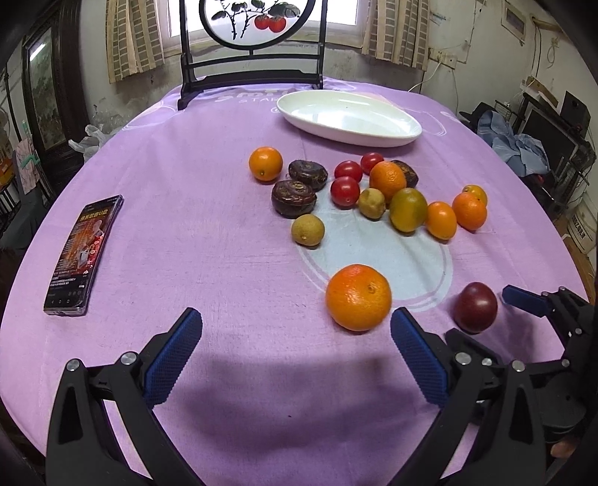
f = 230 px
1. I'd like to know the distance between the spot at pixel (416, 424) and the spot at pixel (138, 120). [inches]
25.6 inches
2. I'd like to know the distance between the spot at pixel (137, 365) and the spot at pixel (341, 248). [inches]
6.6 inches
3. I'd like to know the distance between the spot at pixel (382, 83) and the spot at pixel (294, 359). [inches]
52.3 inches
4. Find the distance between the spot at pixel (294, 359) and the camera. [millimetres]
134 millimetres
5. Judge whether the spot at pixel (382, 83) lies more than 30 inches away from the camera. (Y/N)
Y
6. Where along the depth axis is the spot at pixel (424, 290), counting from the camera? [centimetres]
16.5 centimetres
